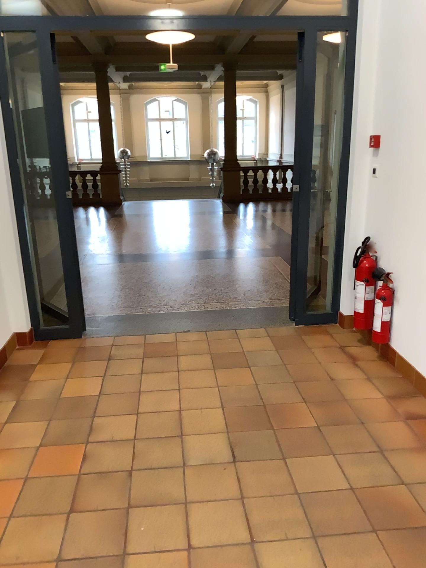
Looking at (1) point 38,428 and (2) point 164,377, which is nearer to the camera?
(1) point 38,428

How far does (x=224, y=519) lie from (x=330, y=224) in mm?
3076

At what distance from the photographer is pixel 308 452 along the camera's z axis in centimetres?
240

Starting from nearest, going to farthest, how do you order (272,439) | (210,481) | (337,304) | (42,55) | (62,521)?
(62,521), (210,481), (272,439), (42,55), (337,304)

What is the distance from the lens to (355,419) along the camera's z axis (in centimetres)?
268

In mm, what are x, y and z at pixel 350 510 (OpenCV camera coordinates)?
(594, 998, 2025)

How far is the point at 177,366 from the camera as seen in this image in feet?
11.0

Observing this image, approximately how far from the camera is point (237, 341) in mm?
3738

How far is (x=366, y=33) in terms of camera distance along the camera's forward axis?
3357 millimetres

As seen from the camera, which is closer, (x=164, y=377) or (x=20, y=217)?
(x=164, y=377)

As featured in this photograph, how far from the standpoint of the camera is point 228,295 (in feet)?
16.0

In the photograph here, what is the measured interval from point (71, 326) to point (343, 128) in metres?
2.72

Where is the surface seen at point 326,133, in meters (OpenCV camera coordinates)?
(1.07, -1.36, 4.45)

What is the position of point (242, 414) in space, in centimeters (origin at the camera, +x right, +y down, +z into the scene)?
(17, 80, 275)

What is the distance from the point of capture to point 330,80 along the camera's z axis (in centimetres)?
426

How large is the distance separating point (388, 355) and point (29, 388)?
246cm

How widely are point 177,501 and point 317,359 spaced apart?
1673 millimetres

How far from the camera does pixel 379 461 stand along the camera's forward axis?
2.32 m

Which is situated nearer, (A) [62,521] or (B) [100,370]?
(A) [62,521]

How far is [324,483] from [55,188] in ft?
9.99

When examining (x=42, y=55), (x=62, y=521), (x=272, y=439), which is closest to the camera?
(x=62, y=521)

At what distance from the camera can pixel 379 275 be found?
329cm

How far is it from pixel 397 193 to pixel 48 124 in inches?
106
